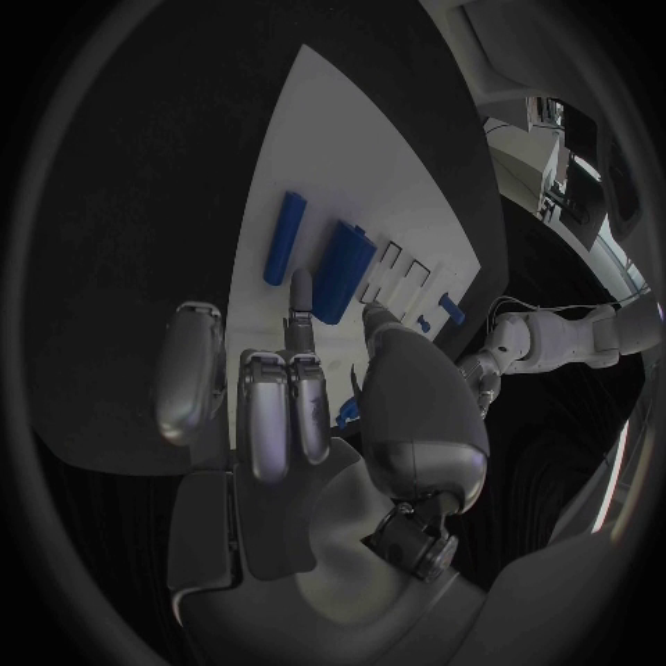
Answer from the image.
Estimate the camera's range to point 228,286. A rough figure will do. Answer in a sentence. Measured from the camera, point 228,286 is 13 centimeters away.
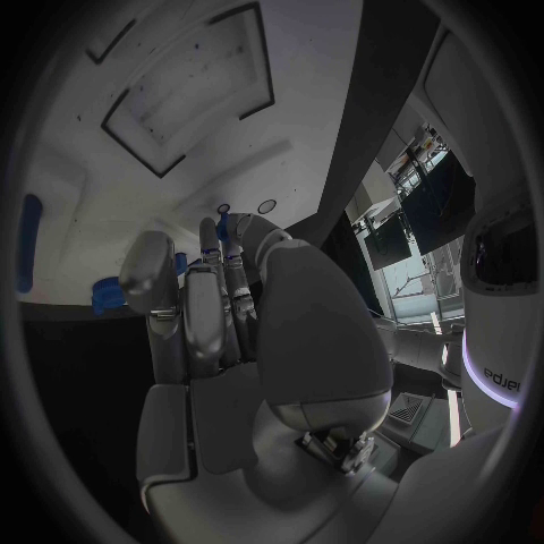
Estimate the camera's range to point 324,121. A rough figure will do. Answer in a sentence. Measured from the camera, point 324,121 is 9 centimeters away.
